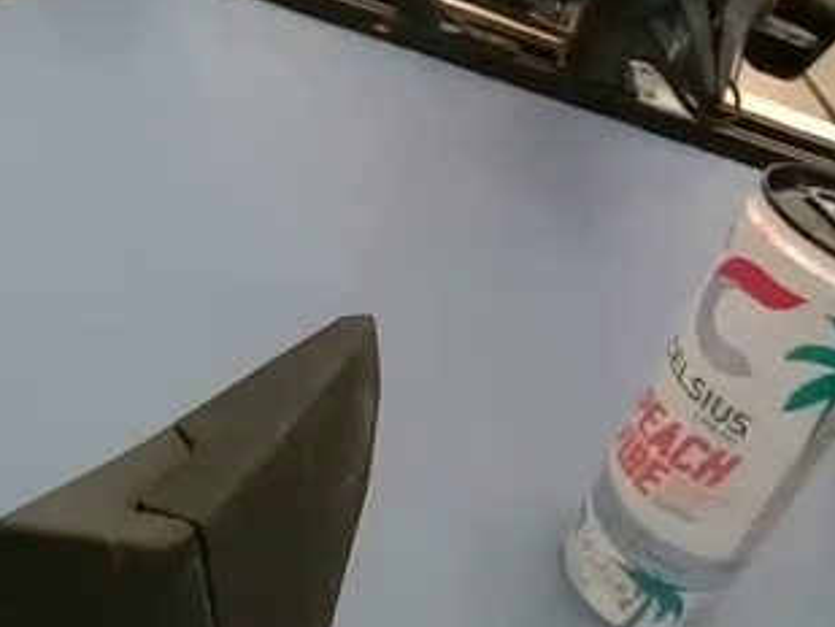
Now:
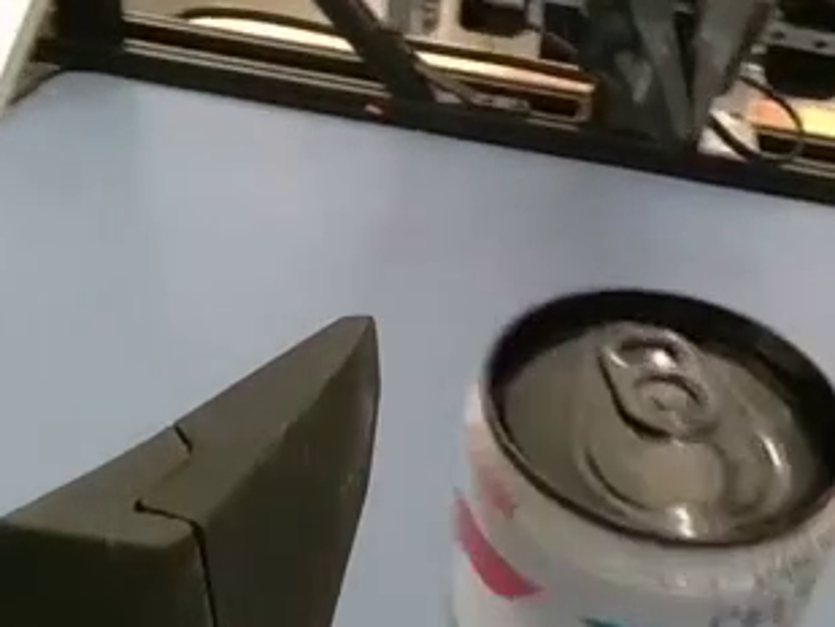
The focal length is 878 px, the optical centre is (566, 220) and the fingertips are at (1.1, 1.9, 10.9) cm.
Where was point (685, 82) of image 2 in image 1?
[713, 50]
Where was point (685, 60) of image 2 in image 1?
[713, 34]
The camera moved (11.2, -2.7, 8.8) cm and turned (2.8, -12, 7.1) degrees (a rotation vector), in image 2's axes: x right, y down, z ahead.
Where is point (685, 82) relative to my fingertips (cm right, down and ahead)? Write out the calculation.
In image 1: (713, 50)
Lens distortion: small
Without the rotation = (713, 50) rotated by (-2.8, 12, -7.1) degrees = (888, 56)
Disparity in x = 888 - 685 = 203 px
Pixels from centre = 888 - 566 = 322 px
Depth = (focal length · move right - pixels from centre · move ahead) / disparity = (878 · 11.2 - 322 · 8.8) / 203 = (9833.6 - 2833.6) / 203 = 7000 / 203 = 34.5 cm
Right of the camera = (x - centre x) · depth / focal length = (685 - 566) · 34.5 / 878 = 4.7 cm
Down from the camera = (y - centre y) · depth / focal length = (82 - 220) · 34.5 / 878 = -5.4 cm
From the fingertips = (right, down, depth) - fingertips = (4.7, -5.4, 34.5) - (1.1, 1.9, 10.9) = (3.6, -7.3, 23.6) cm
Would closing now pinch that exact spot? no
